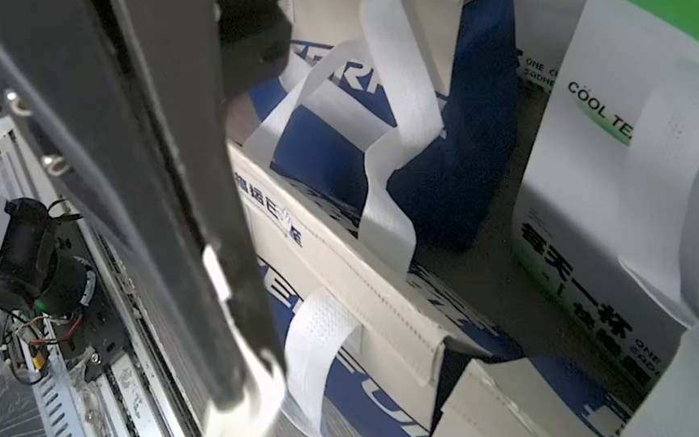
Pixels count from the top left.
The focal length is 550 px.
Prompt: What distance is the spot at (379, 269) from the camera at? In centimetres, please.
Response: Around 22.0cm.

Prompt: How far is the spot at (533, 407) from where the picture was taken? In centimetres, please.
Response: Around 20.6cm.

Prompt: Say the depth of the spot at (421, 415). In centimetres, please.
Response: Around 25.6cm.

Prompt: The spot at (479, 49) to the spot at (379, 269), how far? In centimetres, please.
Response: Around 18.6cm.

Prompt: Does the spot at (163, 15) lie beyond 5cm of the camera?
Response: Yes.

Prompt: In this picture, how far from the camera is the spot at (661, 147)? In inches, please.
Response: Around 10.1in.

